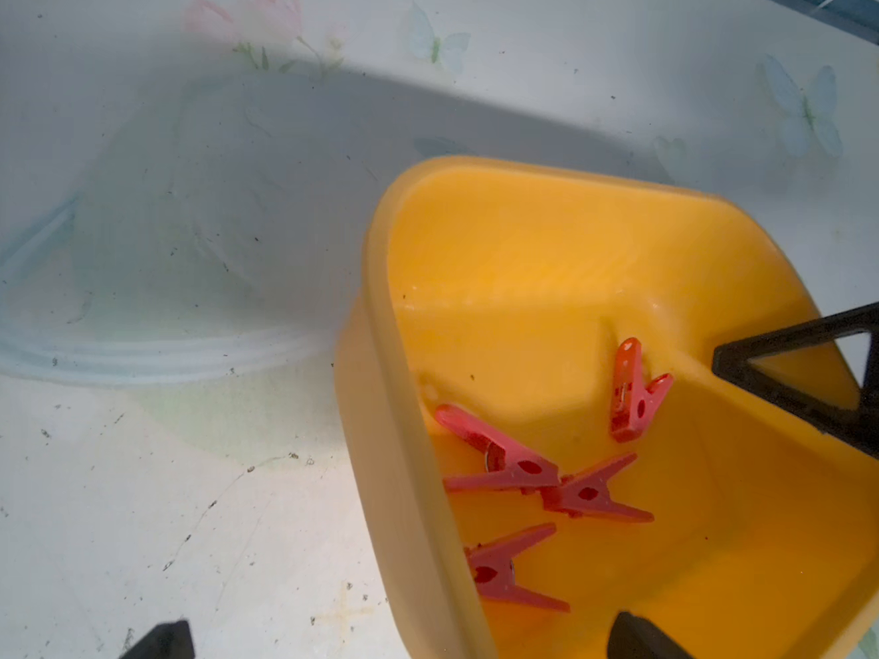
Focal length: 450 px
How far must the arm move sideways so the gripper is aligned with the storage box at (536, 259)? Tell me briefly. About 5.9 cm to the right.
How far forward until the jaws are level with the storage box at (536, 259)? Tell me briefly. Estimated 13.0 cm.
In the robot's wrist image, does the tool tip move up or down to aim at the storage box at (536, 259)? Tell me briefly. Up.
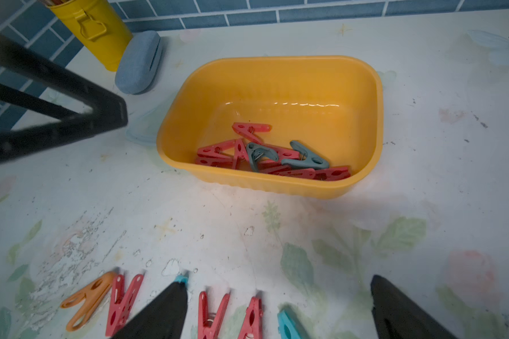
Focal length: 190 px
How far must the arm move sideways so the gripper is aligned with the teal peg at (286, 326)? Tell me briefly. About 1.1 cm to the right.
How far forward until the jaws are level with the teal peg at (286, 326)? Tell me briefly. Estimated 4.1 cm.
In the robot's wrist image, does the tool tip move up or down to aim at the teal peg at (286, 326)? Tell me briefly. Down.
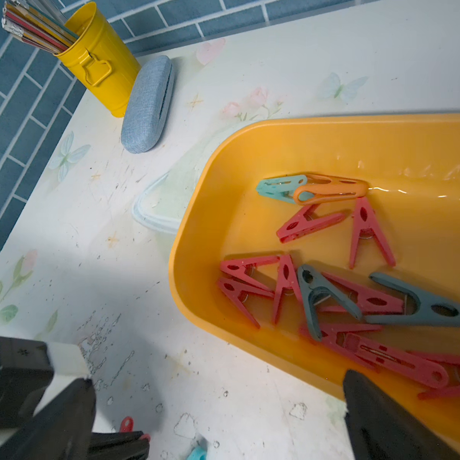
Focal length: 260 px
How far must the arm move sideways so the gripper is aligned with the lone peg at (363, 218)? Tell me briefly. About 12.5 cm to the right.
How far forward until the jaws are level with the clothespins at (337, 294)? Tell me briefly. Estimated 9.3 cm.
